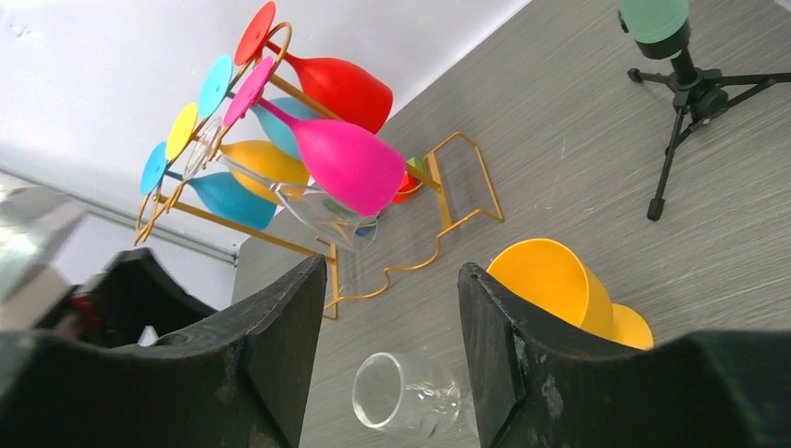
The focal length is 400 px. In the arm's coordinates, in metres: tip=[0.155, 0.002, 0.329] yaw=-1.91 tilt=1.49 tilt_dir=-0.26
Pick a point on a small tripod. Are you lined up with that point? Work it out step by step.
Small tripod: at (701, 102)
Spot straight below the gripper: (656, 392)
Gap right in the picture ≈ 0.123 m
Gap up in the picture ≈ 0.216 m
Picture right, in the arm's axes = (cos(yaw), sin(yaw)) = (cos(-1.91), sin(-1.91)) = (-0.333, -0.943)
Picture up, in the arm's axes = (-sin(yaw), cos(yaw)) = (0.943, -0.333)
Move = gap right × picture right + gap up × picture up = 0.123 × (-0.333, -0.943) + 0.216 × (0.943, -0.333) = (0.163, -0.188) m
New position = tip + move = (0.155, 0.002) + (0.163, -0.188) = (0.318, -0.186) m
Distance to move = √(0.163² + (-0.188)²) = 0.249 m
Lined up (within 0.02 m)? 0.249 ≥ 0.02, so no
